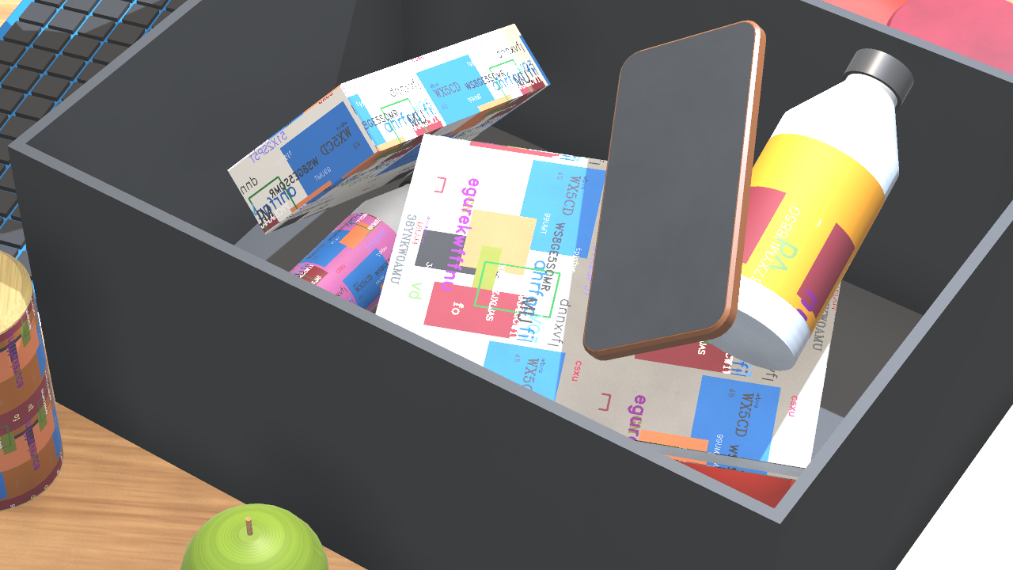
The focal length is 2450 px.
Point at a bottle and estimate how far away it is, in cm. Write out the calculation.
Location: (814, 207)
Opposite edges: (726, 352), (890, 55)
Size in the image = √((890 - 726)² + (352 - 55)²) = 339 px
Actual size ≈ 15.5 cm
Depth = focal length × actual size / size in the image = 2450 × 15.5 / 339 = 112.0 cm
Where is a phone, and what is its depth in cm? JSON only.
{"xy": [676, 194], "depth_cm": 109.2}
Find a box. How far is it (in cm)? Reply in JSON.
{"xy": [385, 126], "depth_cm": 116.8}
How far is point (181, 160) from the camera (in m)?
1.228
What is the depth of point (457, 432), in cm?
104.1
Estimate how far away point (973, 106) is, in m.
1.164
